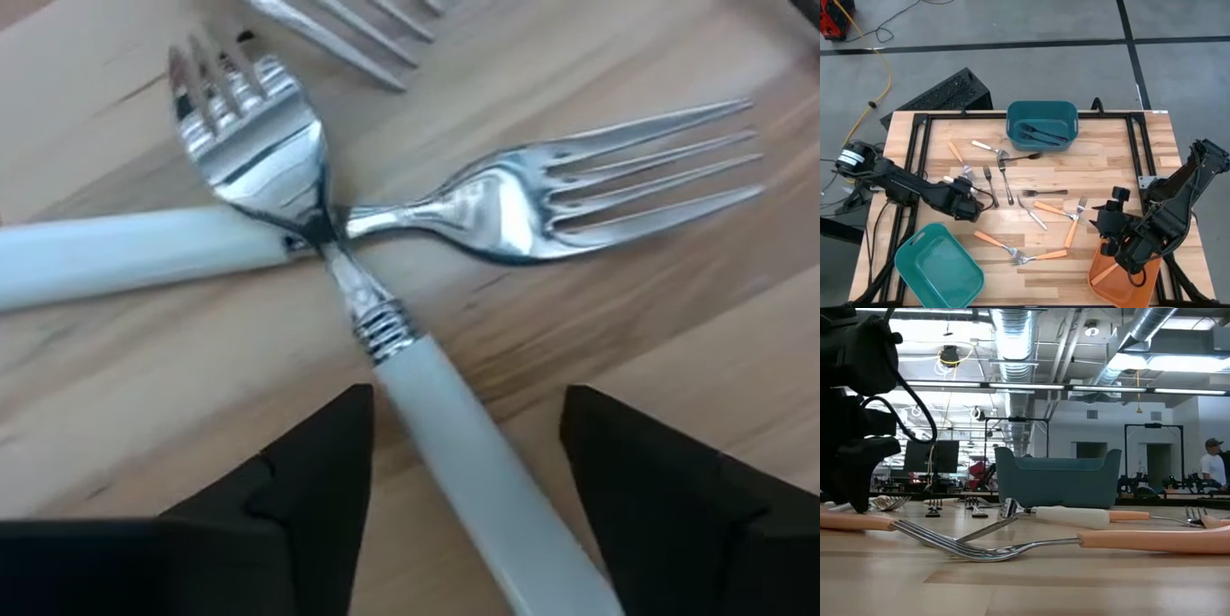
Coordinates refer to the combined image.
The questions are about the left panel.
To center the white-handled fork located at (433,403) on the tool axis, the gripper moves 8 mm to the left and 5 mm up.
